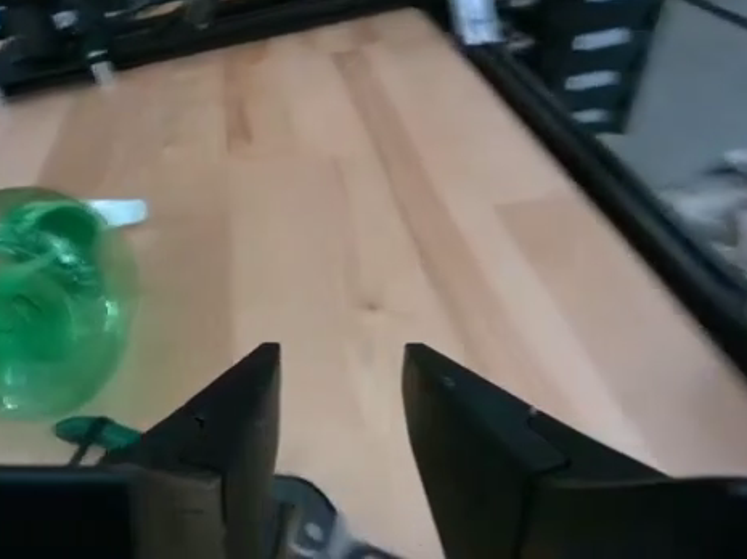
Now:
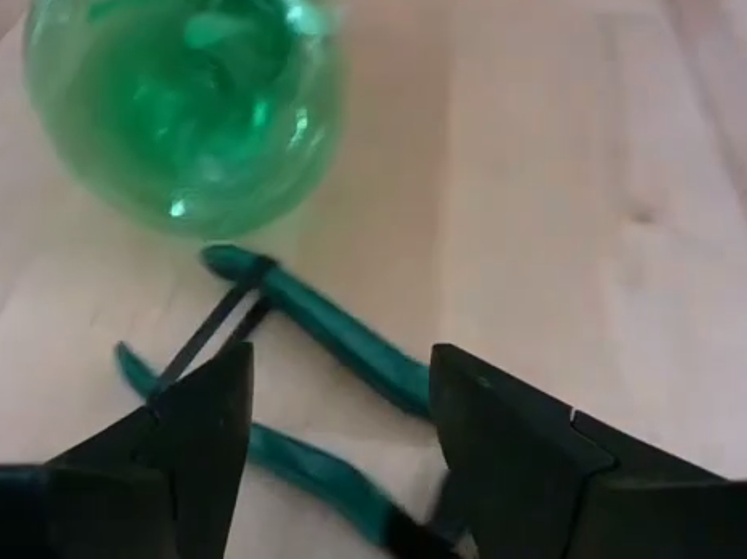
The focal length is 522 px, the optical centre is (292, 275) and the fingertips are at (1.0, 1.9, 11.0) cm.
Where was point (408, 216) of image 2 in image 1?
[208, 351]
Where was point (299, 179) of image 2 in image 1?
[106, 355]
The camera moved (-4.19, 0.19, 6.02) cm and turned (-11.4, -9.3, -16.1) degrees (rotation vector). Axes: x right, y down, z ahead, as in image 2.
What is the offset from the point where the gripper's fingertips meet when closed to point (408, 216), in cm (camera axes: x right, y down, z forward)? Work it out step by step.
Match in image 1: (208, 351)
Lens distortion: small
Without the rotation = (208, 351) rotated by (11.4, 9.3, 16.1) degrees = (290, 233)
Shift in x = 290 - 408 = -118 px
Pixels from centre = 290 - 292 = -2 px
Depth = (focal length * move right - pixels from centre * move ahead) / shift = (522 * (-4.19) - (-2) * 6.02) / (-118) = (-2187.18 - (-12.04)) / (-118) = -2175.14 / (-118) = 18.4 cm
Right of the camera = (x - centre x) * depth / focal length = (408 - 292) * 18.4 / 522 = 4.1 cm
Down from the camera = (y - centre y) * depth / focal length = (216 - 275) * 18.4 / 522 = -2.1 cm
Offset = (right, down, depth) - fingertips = (4.1, -2.1, 18.4) - (1.0, 1.9, 11.0) = (3.1, -4.0, 7.4) cm
Between the fingers? no
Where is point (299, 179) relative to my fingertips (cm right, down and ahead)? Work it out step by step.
Match in image 1: (106, 355)
Lens distortion: small
Without the rotation = (106, 355) rotated by (11.4, 9.3, 16.1) degrees = (197, 210)
Shift in x = 197 - 299 = -102 px
Pixels from centre = 197 - 292 = -95 px
Depth = (focal length * move right - pixels from centre * move ahead) / shift = (522 * (-4.19) - (-95) * 6.02) / (-102) = (-2187.18 - (-571.9)) / (-102) = -1615.28 / (-102) = 15.8 cm
Right of the camera = (x - centre x) * depth / focal length = (299 - 292) * 15.8 / 522 = 0.2 cm
Down from the camera = (y - centre y) * depth / focal length = (179 - 275) * 15.8 / 522 = -2.9 cm
Offset = (right, down, depth) - fingertips = (0.2, -2.9, 15.8) - (1.0, 1.9, 11.0) = (-0.8, -4.8, 4.8) cm
Between the fingers? no
